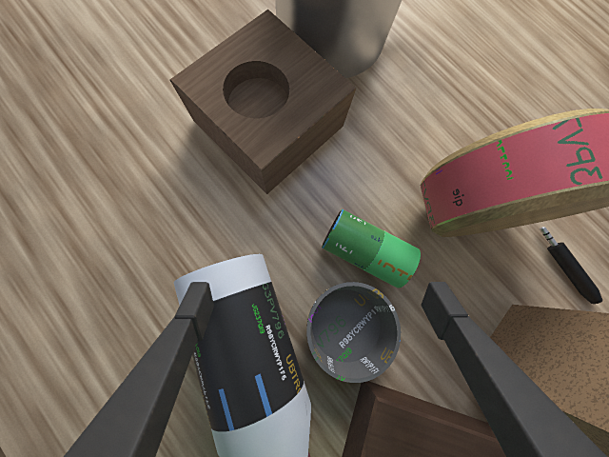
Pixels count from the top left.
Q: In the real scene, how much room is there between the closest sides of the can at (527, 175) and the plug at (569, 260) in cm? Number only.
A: 1.9
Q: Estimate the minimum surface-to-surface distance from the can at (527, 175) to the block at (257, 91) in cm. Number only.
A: 6.1
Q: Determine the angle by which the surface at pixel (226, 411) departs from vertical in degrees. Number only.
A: 67
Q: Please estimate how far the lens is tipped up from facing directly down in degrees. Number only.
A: 12
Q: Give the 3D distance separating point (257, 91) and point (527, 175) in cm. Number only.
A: 14.1
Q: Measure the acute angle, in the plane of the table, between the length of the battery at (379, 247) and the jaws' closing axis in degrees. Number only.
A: 28
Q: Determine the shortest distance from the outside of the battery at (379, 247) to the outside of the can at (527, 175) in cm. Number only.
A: 1.3
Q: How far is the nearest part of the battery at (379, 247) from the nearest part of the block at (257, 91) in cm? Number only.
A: 4.2
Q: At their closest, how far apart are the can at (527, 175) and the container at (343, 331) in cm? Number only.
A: 4.4
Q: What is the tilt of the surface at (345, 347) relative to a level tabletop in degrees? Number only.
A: 0
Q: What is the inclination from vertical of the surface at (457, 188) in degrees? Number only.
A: 18
